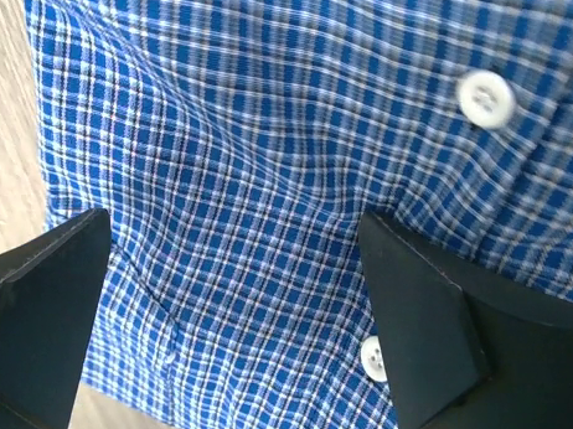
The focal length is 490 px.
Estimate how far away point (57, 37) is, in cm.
13.6
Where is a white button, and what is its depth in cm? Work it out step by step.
Location: (485, 97)
Edge pixels: (463, 76), (507, 120)
Apparent span = √((507 − 463)² + (120 − 76)²) = 62 px
Real span ≈ 1.3 cm
Distance from the camera = focal length × real span ÷ apparent span = 490 × 1.3 ÷ 62 = 10.3 cm
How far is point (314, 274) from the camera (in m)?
0.142
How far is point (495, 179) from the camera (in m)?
0.108
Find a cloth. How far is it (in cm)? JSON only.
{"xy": [257, 37], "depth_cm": 11.9}
